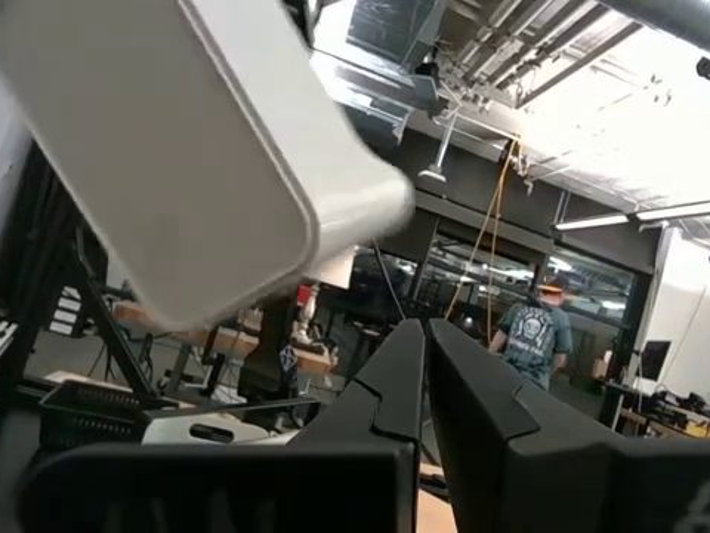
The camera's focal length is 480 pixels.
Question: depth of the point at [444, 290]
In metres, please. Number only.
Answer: 4.94

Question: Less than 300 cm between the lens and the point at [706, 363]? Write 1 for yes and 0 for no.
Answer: 0

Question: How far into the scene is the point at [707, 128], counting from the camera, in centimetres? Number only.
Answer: 341

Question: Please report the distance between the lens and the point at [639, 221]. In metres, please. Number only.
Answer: 4.96

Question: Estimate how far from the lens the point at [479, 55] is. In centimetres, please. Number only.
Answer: 370

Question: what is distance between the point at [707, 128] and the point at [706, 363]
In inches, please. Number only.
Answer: 96

